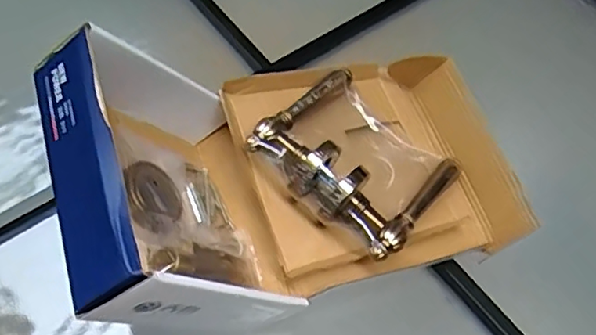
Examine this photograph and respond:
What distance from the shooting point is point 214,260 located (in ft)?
1.410

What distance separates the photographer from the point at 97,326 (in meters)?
0.556

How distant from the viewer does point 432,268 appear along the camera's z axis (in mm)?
496

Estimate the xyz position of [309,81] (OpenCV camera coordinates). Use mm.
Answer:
(11, -78, 537)

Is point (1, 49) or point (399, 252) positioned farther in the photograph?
point (1, 49)

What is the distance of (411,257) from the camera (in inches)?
17.90

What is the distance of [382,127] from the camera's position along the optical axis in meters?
0.533

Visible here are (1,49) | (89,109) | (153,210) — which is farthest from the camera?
(1,49)

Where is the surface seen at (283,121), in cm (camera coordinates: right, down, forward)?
(-1.2, -3.7, 48.7)

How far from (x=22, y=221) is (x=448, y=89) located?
391 millimetres

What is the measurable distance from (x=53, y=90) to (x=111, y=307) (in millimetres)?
152

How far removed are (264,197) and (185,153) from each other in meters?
0.083

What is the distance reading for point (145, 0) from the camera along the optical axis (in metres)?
1.221

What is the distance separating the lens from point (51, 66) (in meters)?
0.385

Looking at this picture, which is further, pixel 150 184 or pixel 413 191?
pixel 413 191

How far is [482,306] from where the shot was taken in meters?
0.488

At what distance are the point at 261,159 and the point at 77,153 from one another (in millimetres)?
162

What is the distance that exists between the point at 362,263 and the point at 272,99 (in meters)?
0.169

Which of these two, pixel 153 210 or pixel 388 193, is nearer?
pixel 153 210

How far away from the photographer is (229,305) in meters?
0.376

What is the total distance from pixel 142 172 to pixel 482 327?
0.979ft

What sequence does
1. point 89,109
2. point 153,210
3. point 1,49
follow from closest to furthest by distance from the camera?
point 89,109 → point 153,210 → point 1,49

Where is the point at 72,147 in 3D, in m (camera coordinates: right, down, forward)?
(-0.137, -0.012, 0.360)
